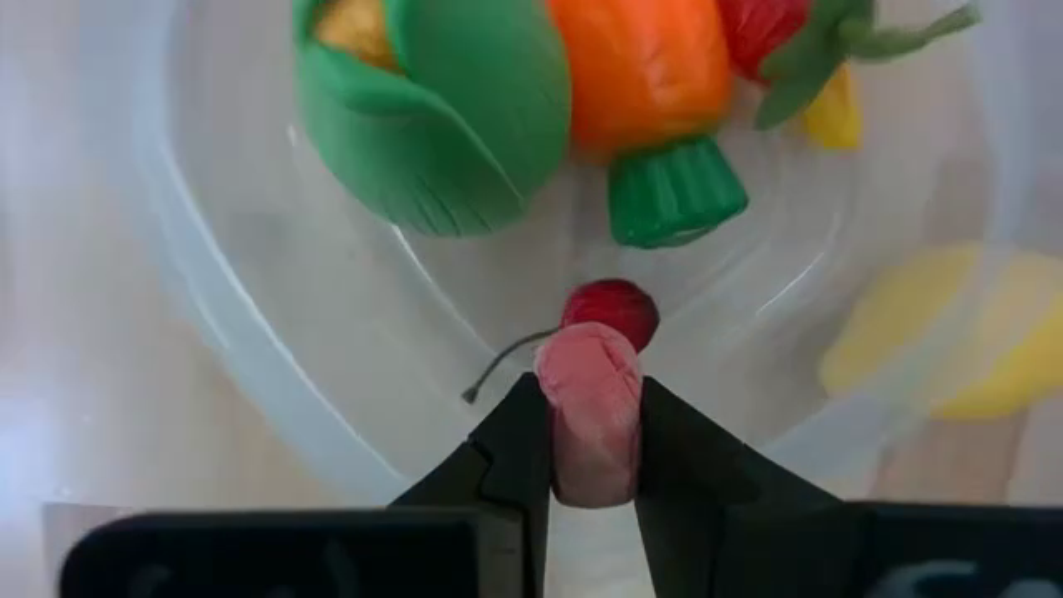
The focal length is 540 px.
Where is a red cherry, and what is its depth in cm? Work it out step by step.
Position in the image: (610, 311)
Edges: (571, 297), (657, 325)
Size in pixels = sqrt((657 - 571)**2 + (325 - 297)**2) = 90 px
Real size ~ 2.8 cm
Distance from the camera = focal length * real size / size in pixels = 540 * 2.8 / 90 = 16.8 cm
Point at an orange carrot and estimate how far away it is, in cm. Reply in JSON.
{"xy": [640, 75], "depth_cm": 11.9}
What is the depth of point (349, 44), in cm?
8.5
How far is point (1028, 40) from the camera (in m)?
0.17
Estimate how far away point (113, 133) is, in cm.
17.3
